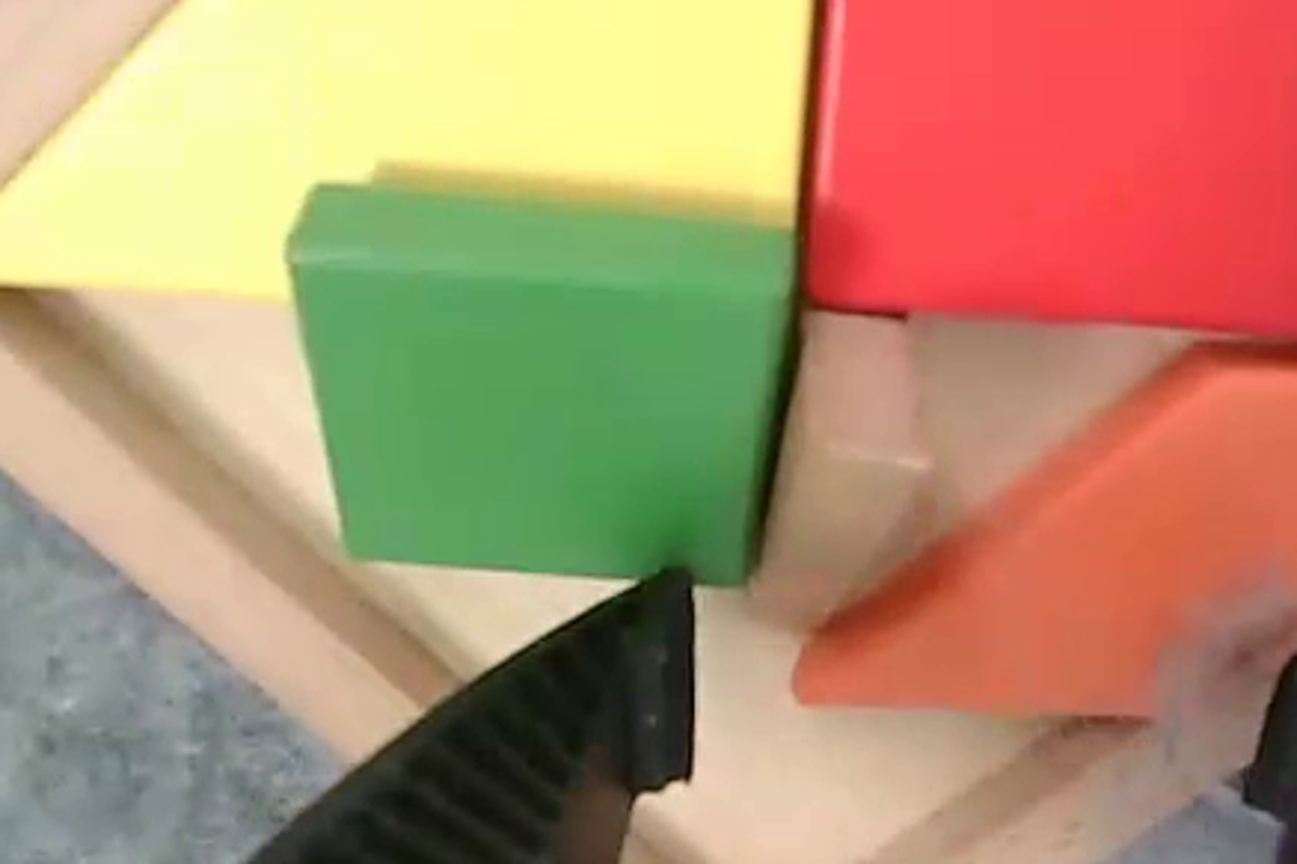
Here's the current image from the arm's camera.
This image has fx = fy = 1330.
Horizontally in the image, the red triangle at pixel column 1141, row 51 is, relative to the yellow triangle at pixel column 517, row 22, to the right.
direction to move the green square to reach the red triangle at pixel column 1141, row 51, left or right: right
